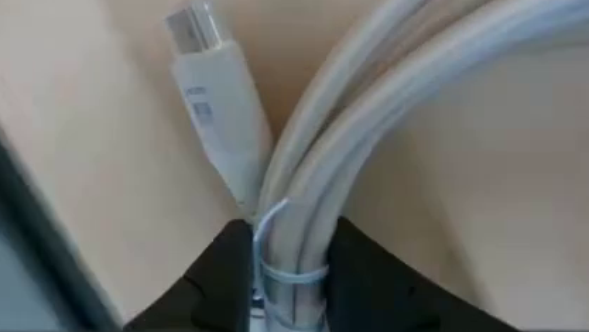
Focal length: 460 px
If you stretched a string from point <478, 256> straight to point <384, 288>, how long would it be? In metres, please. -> 0.032 m
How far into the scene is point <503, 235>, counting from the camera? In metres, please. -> That's 0.093 m.
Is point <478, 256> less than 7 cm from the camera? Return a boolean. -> false
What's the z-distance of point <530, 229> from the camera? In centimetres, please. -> Close to 9.2 cm.
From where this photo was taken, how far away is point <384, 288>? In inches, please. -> It's 2.8 in away.
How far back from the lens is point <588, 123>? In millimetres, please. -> Its depth is about 86 mm.
